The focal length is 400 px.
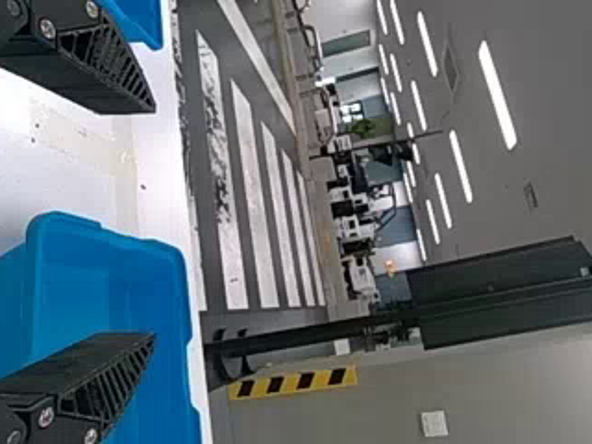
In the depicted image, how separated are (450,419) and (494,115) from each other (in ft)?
12.440

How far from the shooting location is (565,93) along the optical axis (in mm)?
3096

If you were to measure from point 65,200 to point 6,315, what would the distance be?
171mm

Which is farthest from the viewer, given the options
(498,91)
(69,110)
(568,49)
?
(498,91)

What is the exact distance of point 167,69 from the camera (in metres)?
0.789

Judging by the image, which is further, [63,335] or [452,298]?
[452,298]

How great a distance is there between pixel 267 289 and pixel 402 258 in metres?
4.849

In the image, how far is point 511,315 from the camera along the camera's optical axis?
1.604 m

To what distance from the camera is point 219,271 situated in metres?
2.743

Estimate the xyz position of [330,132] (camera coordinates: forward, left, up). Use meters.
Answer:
(7.181, -0.613, 1.607)

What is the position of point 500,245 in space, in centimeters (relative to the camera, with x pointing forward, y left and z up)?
(541.6, -278.2, -31.5)

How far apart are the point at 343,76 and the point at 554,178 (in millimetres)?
4881

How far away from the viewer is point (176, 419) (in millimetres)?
480

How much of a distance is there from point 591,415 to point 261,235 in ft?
9.058

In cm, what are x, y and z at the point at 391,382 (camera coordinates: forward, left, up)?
(227.6, -54.2, -91.1)

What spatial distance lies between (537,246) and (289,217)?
3770 mm

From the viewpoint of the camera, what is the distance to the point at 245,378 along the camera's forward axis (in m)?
2.590

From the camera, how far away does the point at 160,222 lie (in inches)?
25.33

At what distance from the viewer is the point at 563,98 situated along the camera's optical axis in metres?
3.151

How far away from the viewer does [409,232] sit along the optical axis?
800.7 cm

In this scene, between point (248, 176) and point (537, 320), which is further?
point (248, 176)

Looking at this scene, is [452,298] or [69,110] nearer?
[69,110]

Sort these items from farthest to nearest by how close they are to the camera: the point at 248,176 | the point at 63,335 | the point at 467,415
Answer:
the point at 248,176
the point at 467,415
the point at 63,335
